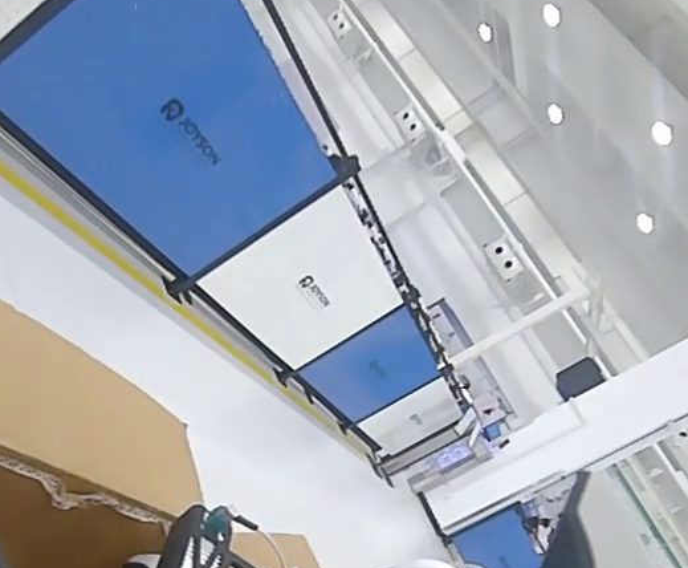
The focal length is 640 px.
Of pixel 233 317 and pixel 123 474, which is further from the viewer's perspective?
pixel 233 317

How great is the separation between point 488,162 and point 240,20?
5.903m

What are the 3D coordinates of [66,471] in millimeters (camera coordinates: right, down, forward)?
(-192, 126, 407)

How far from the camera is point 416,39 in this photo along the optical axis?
8336 millimetres

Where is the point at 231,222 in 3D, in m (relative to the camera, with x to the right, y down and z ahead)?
(-0.547, -0.296, 3.203)

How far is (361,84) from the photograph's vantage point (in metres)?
7.843

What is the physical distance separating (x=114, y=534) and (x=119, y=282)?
2434mm

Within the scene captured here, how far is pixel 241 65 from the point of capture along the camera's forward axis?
2678mm

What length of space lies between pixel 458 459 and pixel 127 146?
14.149 feet

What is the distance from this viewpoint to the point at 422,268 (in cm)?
748.7

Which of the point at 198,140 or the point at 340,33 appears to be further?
the point at 340,33

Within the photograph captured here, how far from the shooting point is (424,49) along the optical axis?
8.308m

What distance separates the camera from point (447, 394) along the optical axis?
17.738ft

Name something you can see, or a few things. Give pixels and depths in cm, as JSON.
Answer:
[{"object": "box", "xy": [43, 397], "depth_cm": 42.9}]

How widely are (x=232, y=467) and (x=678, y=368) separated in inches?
163.11

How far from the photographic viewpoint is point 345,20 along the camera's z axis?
314.61 inches

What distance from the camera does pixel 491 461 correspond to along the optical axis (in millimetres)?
5706
